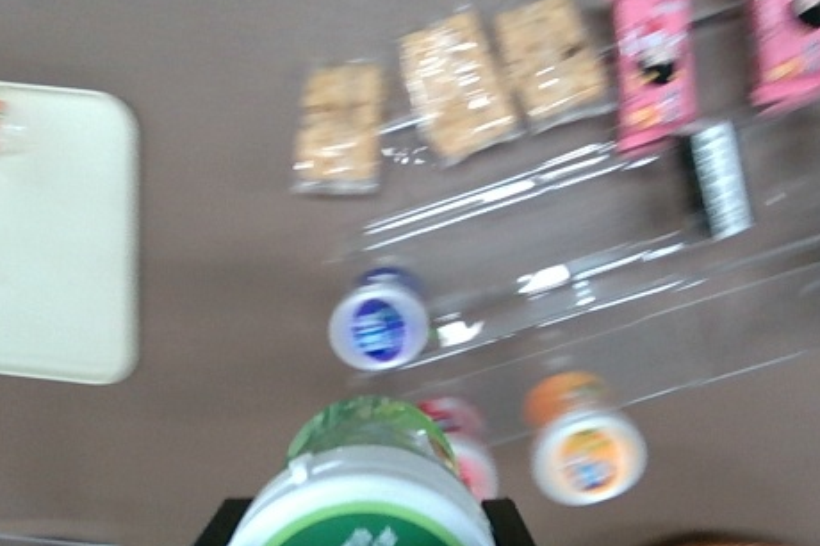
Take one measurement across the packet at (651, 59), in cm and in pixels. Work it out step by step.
True size ~ 5.3 cm
Edge pixels: (618, 61), (691, 57)
Apparent size = sqrt((691 - 618)**2 + (61 - 57)**2) = 73 px
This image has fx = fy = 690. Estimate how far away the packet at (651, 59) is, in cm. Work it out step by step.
Distance from the camera = focal length * true size / apparent size = 690 * 5.3 / 73 = 50.1 cm
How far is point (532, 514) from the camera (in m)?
0.660
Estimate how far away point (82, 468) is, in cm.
66.9
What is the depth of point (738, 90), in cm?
56.9
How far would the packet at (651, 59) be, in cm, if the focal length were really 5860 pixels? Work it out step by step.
Distance from the camera = focal length * true size / apparent size = 5860 * 5.3 / 73 = 425.5 cm
